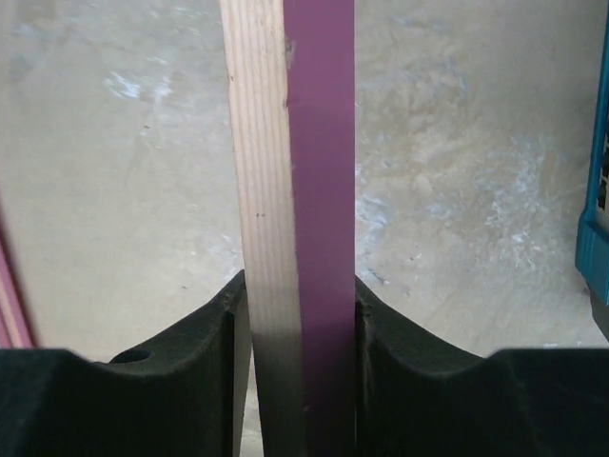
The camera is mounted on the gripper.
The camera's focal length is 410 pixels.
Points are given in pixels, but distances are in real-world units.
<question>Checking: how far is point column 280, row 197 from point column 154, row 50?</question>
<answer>185mm</answer>
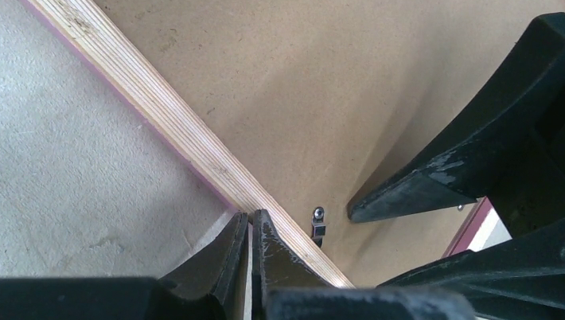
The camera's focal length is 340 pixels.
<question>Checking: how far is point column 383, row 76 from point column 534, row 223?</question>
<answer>105mm</answer>
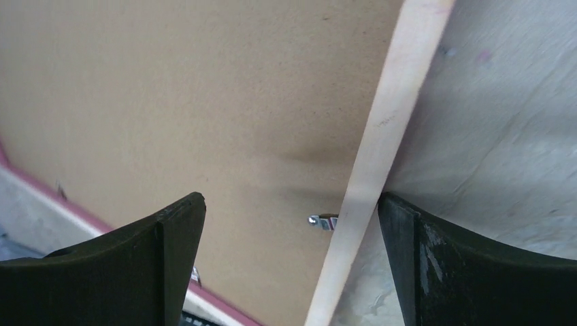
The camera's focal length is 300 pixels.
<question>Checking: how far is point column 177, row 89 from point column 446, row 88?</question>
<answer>145mm</answer>
